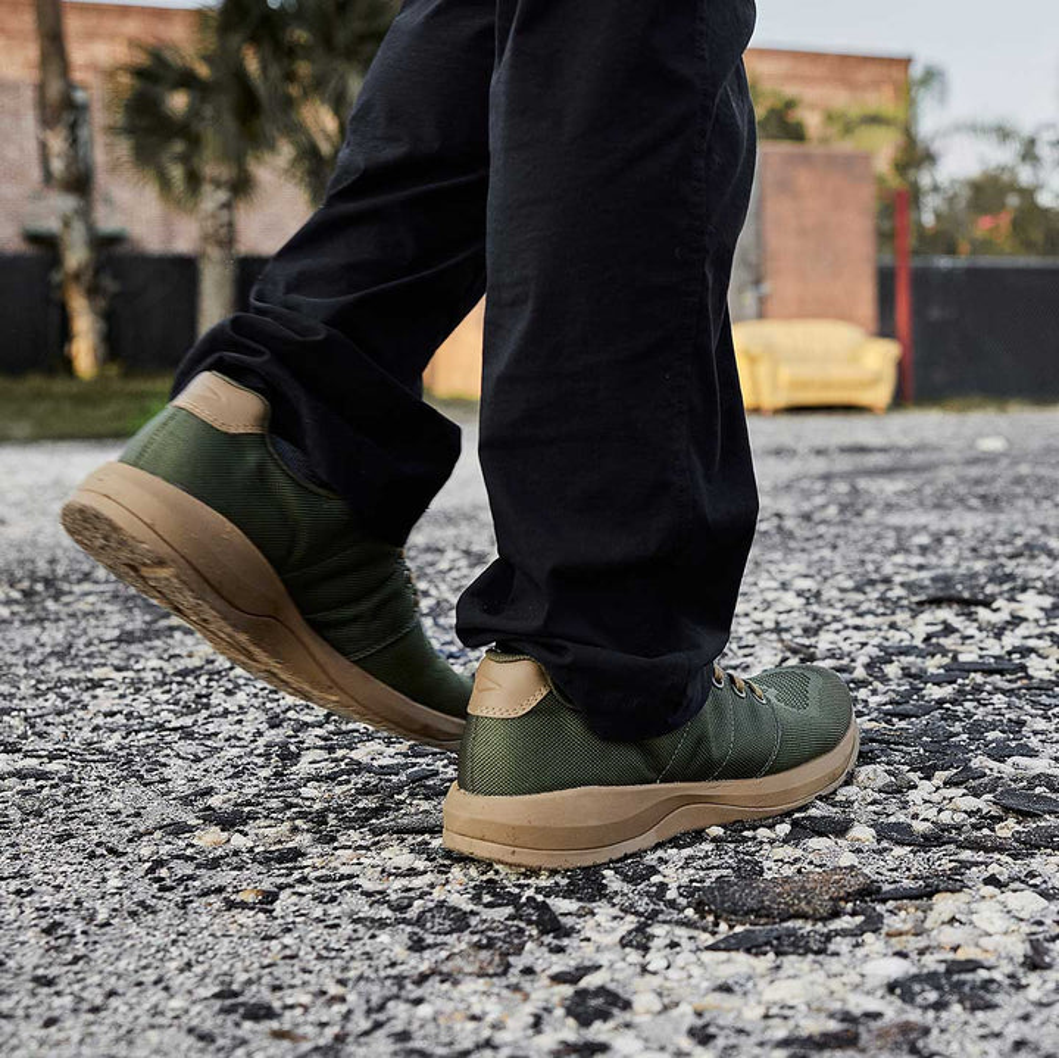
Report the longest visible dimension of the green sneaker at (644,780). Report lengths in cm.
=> Around 28 cm, longest side.
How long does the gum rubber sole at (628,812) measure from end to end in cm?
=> It's 27 cm long.
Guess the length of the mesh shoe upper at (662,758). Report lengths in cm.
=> It's about 27 cm long.
